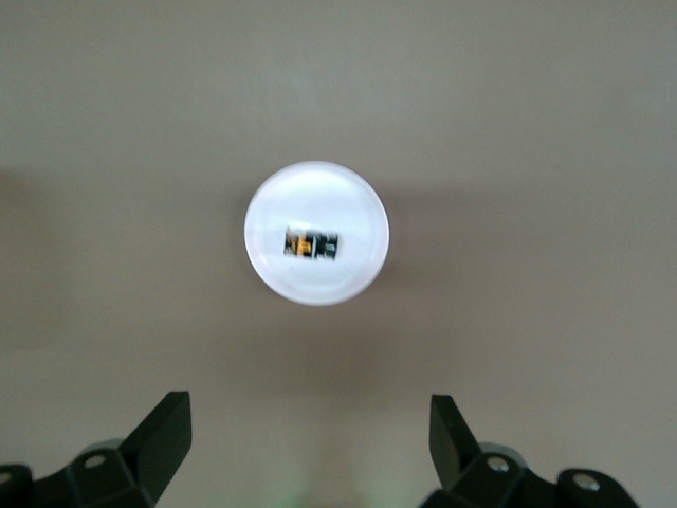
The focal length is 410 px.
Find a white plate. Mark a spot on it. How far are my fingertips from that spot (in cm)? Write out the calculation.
Where the fingertips would meet: pixel (314, 404), depth ≈ 16.4 cm
White plate: pixel (323, 200), depth ≈ 52.1 cm
Forward = object depth - fingertip depth = 52.1 - 16.4 = 35.7 cm
Right of the fingertips ≈ -1.2 cm
Down from the fingertips ≈ -13.0 cm
Total distance = sqrt(forward^2 + right^2 + down^2) = sqrt(35.7^2 + (-1.2)^2 + (-13.0)^2) = 38.0 cm
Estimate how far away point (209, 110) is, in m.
0.497
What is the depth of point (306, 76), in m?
0.487
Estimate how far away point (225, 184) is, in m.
0.522
